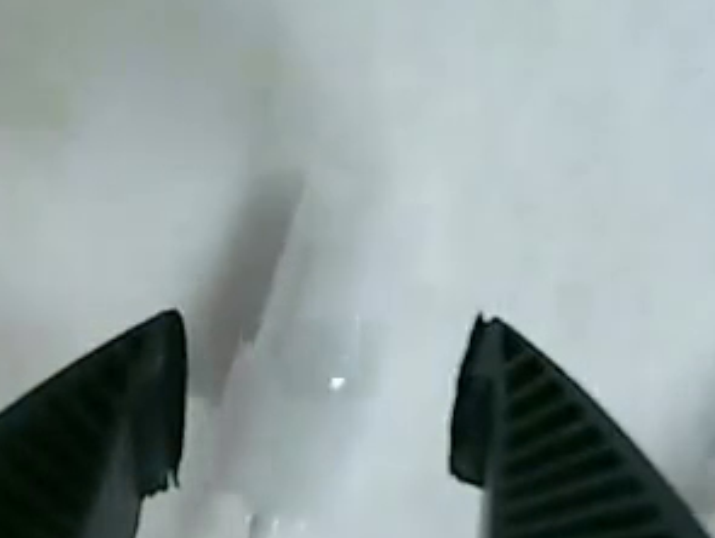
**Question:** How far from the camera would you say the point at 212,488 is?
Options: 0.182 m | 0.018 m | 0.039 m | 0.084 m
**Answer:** 0.182 m

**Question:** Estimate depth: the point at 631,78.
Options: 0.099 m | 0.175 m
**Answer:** 0.175 m

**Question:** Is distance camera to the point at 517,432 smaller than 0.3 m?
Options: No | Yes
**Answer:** Yes

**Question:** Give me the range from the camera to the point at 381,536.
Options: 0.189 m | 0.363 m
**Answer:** 0.189 m

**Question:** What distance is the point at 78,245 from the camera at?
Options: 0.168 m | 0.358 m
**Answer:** 0.168 m

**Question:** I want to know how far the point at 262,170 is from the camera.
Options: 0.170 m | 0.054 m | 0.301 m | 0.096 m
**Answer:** 0.170 m

